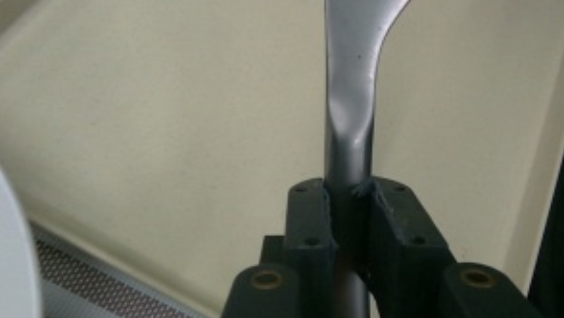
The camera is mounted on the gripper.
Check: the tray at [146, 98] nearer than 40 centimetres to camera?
yes

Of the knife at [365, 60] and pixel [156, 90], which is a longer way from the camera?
pixel [156, 90]

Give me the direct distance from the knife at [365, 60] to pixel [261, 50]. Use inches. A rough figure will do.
around 5 inches

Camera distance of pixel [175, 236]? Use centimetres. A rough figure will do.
around 17 centimetres

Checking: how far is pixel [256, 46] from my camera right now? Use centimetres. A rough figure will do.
around 21 centimetres

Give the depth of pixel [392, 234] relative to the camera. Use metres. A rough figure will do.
around 0.08 metres

